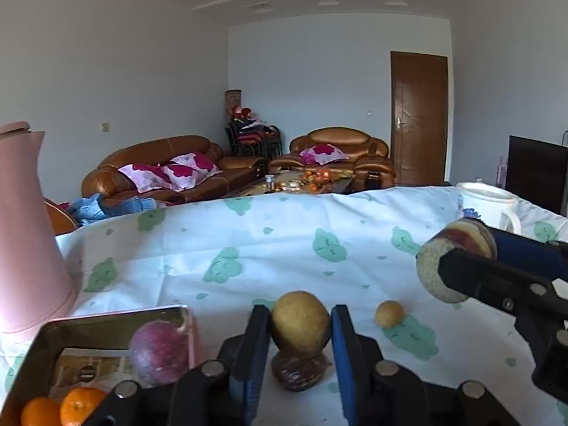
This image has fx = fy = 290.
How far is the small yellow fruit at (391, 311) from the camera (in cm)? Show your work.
Real size ≈ 2.8 cm
Opposite edges: (378, 325), (400, 303)
Size in pixels = sqrt((400 - 378)^2 + (325 - 303)^2) = 31 px
Depth = focal length * real size / size in pixels = 290 * 2.8 / 31 = 26.2 cm
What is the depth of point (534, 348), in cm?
6.6
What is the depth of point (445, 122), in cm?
368.1
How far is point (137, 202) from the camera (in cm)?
139.9
